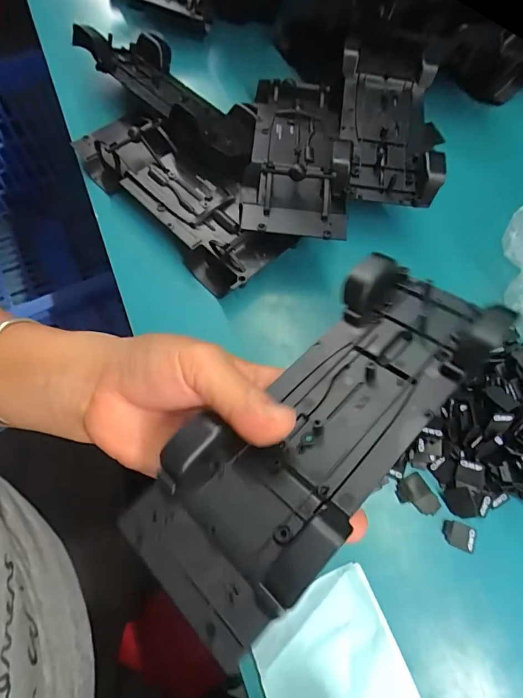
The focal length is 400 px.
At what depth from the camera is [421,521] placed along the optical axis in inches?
9.29

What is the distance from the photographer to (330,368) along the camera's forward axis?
205 millimetres

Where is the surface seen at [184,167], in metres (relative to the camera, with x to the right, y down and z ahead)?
(-0.059, -0.139, 0.308)

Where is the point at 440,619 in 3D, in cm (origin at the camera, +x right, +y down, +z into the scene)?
(9.6, 14.6, 21.7)

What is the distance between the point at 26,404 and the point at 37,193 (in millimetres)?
1042

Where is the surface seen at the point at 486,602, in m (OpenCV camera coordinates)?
(0.123, 0.138, 0.220)

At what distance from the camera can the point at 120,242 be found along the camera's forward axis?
29.9 centimetres

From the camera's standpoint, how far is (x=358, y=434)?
0.18m

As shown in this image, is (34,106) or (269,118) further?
(34,106)

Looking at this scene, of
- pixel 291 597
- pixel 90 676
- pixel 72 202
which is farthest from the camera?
pixel 72 202

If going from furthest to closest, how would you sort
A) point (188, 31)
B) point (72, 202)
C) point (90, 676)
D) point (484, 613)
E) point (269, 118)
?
point (72, 202)
point (188, 31)
point (269, 118)
point (90, 676)
point (484, 613)

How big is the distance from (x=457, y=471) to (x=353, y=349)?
10.6 cm

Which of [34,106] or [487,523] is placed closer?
[487,523]

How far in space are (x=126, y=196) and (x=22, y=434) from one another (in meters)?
0.25

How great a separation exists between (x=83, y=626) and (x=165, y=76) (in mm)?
454

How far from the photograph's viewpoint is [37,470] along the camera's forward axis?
1.326 feet

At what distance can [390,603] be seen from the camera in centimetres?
22.1

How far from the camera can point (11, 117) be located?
877 millimetres

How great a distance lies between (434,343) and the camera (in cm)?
20.4

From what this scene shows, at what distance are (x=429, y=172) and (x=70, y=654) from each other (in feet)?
1.36

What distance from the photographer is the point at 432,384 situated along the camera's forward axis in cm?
18.8

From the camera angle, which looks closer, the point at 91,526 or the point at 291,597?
the point at 291,597

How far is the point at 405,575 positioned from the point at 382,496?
0.139 feet
